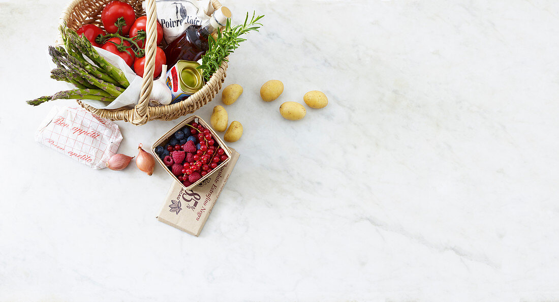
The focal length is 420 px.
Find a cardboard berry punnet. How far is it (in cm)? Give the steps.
Position in the image: (179, 127)
Endpoints: (155, 143), (230, 155)
Size in the image = √((230 − 155)² + (155 − 143)²) = 76 px
True size ≈ 14.2 cm
Depth = focal length × true size ÷ size in the image = 420 × 14.2 ÷ 76 = 78.5 cm
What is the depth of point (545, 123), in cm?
90.5
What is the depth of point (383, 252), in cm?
86.1
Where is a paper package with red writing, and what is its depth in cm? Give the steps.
Position in the image: (80, 135)
Endpoints: (40, 123), (118, 147)
Size in the image = √((118 − 40)² + (147 − 123)²) = 82 px
True size ≈ 15.9 cm
Depth = focal length × true size ÷ size in the image = 420 × 15.9 ÷ 82 = 81.4 cm
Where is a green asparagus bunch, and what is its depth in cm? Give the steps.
Position in the image: (83, 71)
Endpoints: (49, 51), (121, 93)
Size in the image = √((121 − 49)² + (93 − 51)²) = 83 px
True size ≈ 13.2 cm
Depth = focal length × true size ÷ size in the image = 420 × 13.2 ÷ 83 = 66.8 cm
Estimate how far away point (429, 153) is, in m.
0.882
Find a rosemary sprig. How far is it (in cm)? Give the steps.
Position in the image: (225, 44)
Endpoints: (201, 68), (255, 12)
Size in the image = √((255 − 201)² + (68 − 12)²) = 78 px
True size ≈ 13.4 cm
Depth = focal length × true size ÷ size in the image = 420 × 13.4 ÷ 78 = 72.2 cm
